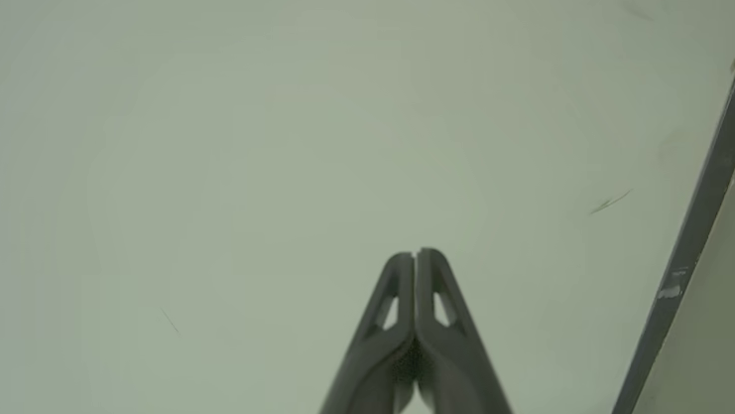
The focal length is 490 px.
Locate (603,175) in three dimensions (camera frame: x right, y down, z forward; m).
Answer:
(0.276, -0.037, 0.560)

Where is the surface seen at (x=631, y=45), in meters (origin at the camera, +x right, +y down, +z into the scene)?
(0.274, -0.168, 0.505)

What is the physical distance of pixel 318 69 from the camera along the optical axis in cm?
47.5

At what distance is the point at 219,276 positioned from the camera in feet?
1.833

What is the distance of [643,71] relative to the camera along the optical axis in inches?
20.37

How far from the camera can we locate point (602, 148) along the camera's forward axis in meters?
0.546

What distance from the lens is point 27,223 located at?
19.74 inches

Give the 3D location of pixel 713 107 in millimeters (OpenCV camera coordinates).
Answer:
(399, -115, 547)

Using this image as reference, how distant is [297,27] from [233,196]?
0.175 m

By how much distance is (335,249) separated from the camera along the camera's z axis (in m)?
0.551

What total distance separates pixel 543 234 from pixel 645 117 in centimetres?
17.2

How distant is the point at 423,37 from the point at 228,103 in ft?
0.637

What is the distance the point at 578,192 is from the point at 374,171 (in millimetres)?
246

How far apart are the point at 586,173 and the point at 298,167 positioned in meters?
0.327

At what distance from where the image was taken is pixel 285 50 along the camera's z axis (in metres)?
0.464

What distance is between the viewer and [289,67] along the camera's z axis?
47.0 centimetres

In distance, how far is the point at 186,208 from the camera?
50.8cm

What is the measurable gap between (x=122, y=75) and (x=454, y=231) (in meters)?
0.368
